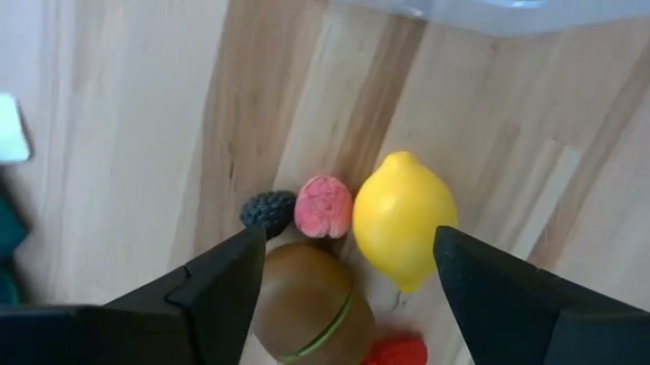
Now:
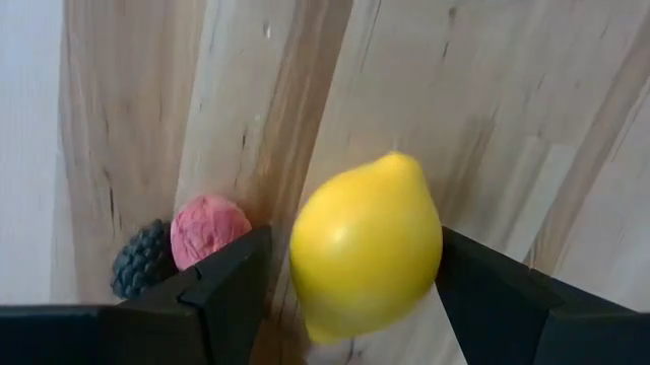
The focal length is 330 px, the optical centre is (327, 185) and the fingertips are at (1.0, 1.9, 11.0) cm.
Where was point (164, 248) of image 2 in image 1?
[281, 209]
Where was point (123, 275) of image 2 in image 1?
[247, 223]
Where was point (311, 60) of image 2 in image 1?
[389, 74]
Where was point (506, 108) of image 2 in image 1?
[529, 118]
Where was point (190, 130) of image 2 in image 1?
[296, 118]
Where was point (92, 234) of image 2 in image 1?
[214, 194]
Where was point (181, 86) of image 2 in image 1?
[294, 86]
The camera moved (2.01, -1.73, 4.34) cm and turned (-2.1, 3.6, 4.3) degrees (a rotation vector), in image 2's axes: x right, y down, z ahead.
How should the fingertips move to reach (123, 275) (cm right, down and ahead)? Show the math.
In image 1: (247, 223)
Lens distortion: small
With the camera's turn undone = (247, 223) rotated by (2.1, -3.6, -4.3) degrees = (228, 218)
Disparity in x = 228 - 123 = 105 px
Pixels from centre = 228 - 327 = -99 px
Depth = (focal length * move right - pixels from centre * move ahead) / disparity = (330 * 2.01 - (-99) * 4.34) / 105 = (663.3 - (-429.66)) / 105 = 1092.96 / 105 = 10.4 cm
Right of the camera = (x - centre x) * depth / focal length = (123 - 327) * 10.4 / 330 = -6.4 cm
Down from the camera = (y - centre y) * depth / focal length = (275 - 185) * 10.4 / 330 = 2.8 cm
Offset = (right, down, depth) - fingertips = (-6.4, 2.8, 10.4) - (1.0, 1.9, 11.0) = (-7.4, 0.9, -0.6) cm
Would the fingertips close on that exact spot? no
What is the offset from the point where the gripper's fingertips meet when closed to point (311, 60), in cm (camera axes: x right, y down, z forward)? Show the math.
In image 1: (389, 74)
Lens distortion: small
With the camera's turn undone = (389, 74) rotated by (2.1, -3.6, -4.3) degrees = (360, 58)
Disparity in x = 360 - 311 = 49 px
Pixels from centre = 360 - 327 = 33 px
Depth = (focal length * move right - pixels from centre * move ahead) / disparity = (330 * 2.01 - 33 * 4.34) / 49 = (663.3 - 143.22) / 49 = 520.08 / 49 = 10.6 cm
Right of the camera = (x - centre x) * depth / focal length = (311 - 327) * 10.6 / 330 = -0.5 cm
Down from the camera = (y - centre y) * depth / focal length = (60 - 185) * 10.6 / 330 = -4.0 cm
Offset = (right, down, depth) - fingertips = (-0.5, -4.0, 10.6) - (1.0, 1.9, 11.0) = (-1.5, -5.9, -0.4) cm
Would the fingertips close on that exact spot? no
